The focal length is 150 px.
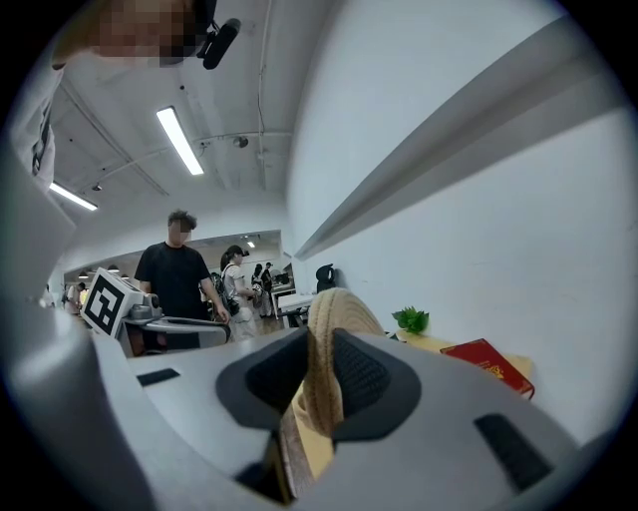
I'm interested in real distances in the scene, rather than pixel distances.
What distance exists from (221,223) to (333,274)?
9.459ft

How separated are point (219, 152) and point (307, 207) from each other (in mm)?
1976

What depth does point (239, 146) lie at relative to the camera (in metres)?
1.657

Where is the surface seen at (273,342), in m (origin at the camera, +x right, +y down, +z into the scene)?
(-0.029, 0.052, 0.080)

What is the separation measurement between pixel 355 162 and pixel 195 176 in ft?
11.426

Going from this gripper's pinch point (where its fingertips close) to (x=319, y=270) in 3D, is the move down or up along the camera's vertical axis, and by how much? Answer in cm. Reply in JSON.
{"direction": "down", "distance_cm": 11.0}

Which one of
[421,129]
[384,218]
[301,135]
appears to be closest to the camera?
[421,129]

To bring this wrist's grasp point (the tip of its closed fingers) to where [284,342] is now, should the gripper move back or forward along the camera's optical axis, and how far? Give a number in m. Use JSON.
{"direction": "back", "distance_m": 0.023}

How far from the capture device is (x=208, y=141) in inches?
62.90

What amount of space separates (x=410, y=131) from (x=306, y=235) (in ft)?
5.047

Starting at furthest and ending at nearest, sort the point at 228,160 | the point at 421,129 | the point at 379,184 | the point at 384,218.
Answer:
1. the point at 228,160
2. the point at 384,218
3. the point at 379,184
4. the point at 421,129

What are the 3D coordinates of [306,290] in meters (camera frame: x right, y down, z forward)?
(-0.314, 0.714, 2.952)

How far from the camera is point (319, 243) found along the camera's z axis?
74.17 inches

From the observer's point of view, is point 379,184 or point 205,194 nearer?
point 379,184

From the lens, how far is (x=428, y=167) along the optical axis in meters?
0.472

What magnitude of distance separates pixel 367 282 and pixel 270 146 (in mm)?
2528

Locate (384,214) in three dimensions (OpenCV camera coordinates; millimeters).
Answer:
(336, -223, 767)

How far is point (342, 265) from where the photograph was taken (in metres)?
1.358

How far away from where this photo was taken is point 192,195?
8.843ft

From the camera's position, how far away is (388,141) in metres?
0.442

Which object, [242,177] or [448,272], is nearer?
[448,272]

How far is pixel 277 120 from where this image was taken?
1623 millimetres

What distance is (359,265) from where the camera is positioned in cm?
108.1

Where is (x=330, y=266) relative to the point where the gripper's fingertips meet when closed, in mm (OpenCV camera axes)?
(83, 56, 1279)

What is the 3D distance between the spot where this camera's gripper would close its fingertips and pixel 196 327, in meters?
0.145

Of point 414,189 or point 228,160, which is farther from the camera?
point 228,160

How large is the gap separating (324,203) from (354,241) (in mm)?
369
